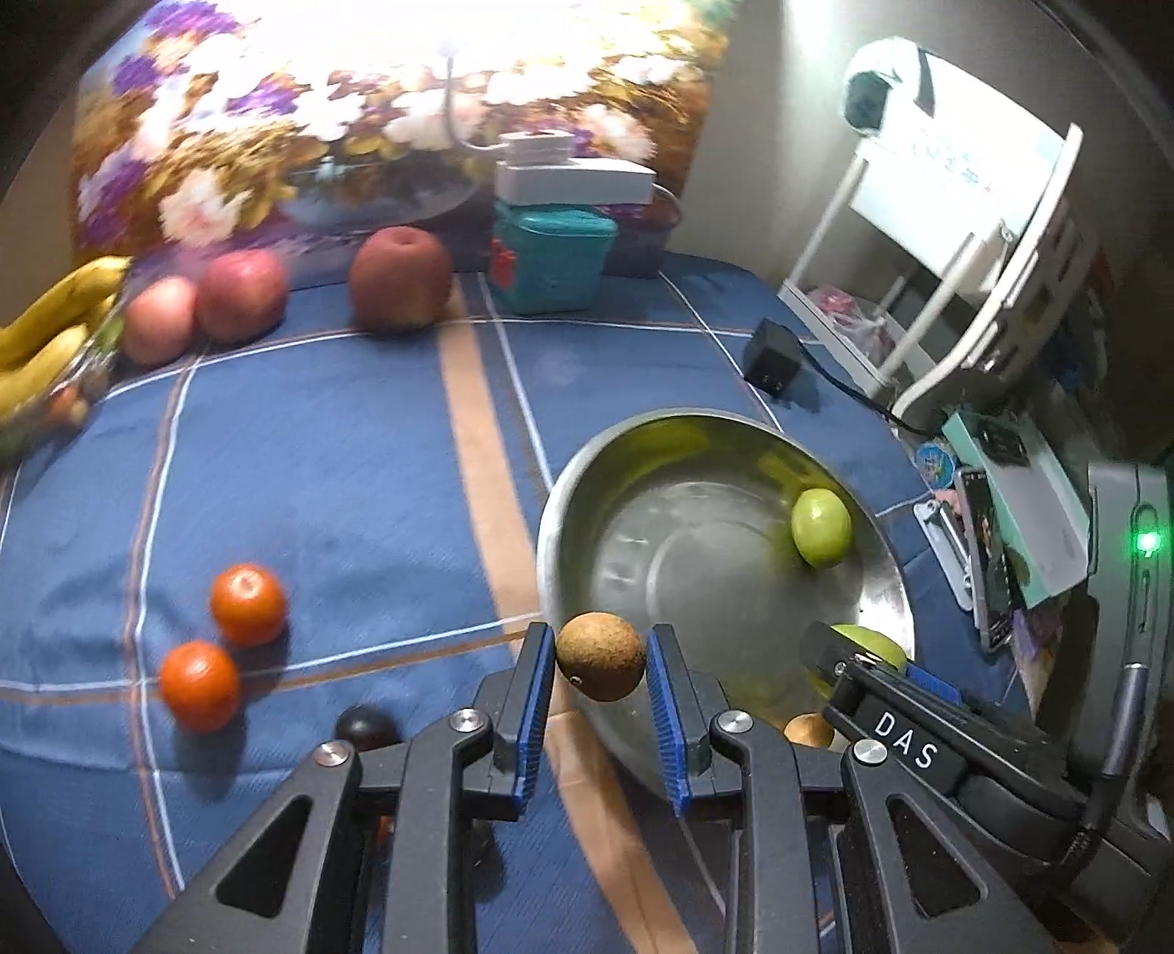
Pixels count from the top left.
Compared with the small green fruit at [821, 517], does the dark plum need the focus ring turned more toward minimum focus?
yes
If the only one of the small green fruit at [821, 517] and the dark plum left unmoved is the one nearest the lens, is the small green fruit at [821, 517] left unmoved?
no
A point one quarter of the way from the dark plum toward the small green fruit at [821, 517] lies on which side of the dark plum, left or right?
right
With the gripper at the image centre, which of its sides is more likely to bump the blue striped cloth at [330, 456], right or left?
left
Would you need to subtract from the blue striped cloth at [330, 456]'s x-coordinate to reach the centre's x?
no
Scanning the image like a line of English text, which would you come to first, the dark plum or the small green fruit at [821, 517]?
the dark plum
